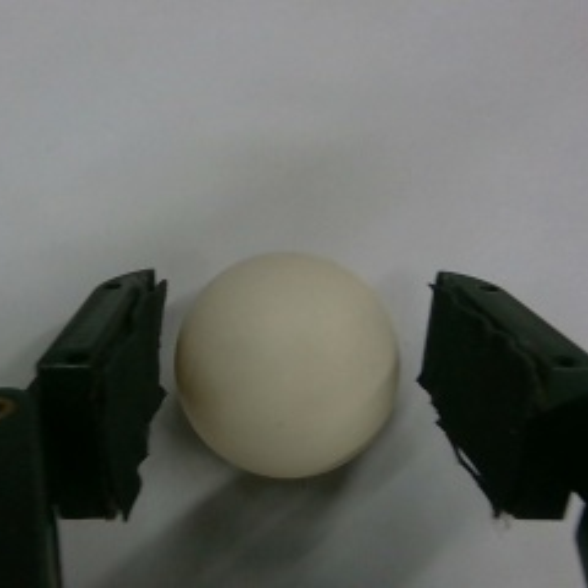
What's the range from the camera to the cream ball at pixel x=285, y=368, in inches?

3.1

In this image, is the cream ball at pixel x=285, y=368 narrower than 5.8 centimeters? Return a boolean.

true

